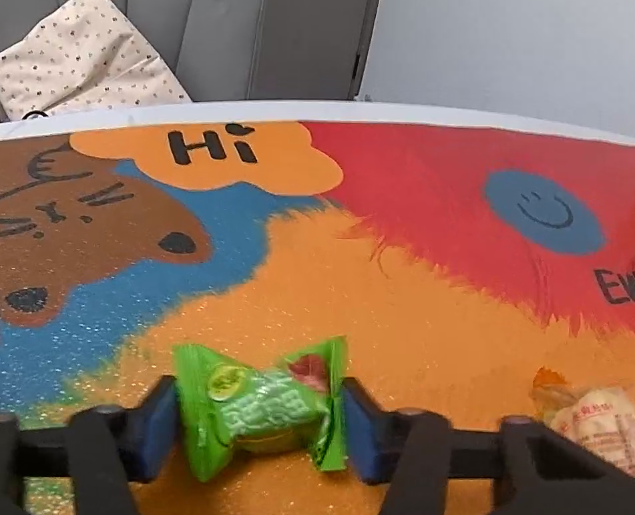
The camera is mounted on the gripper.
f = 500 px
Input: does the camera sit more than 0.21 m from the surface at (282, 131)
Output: Yep
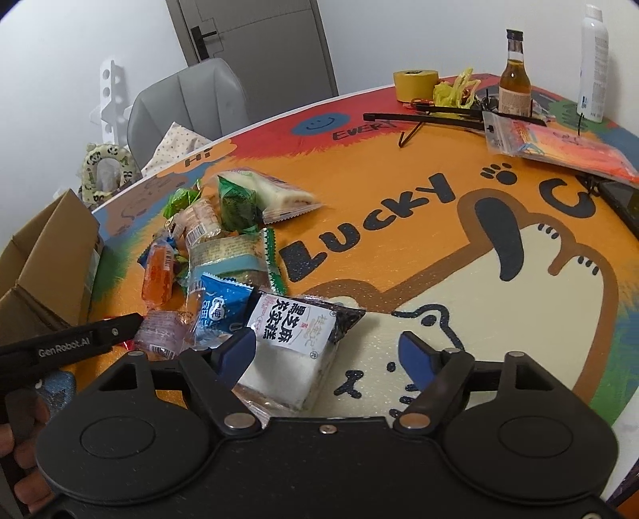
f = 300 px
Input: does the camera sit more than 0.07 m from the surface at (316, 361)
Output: Yep
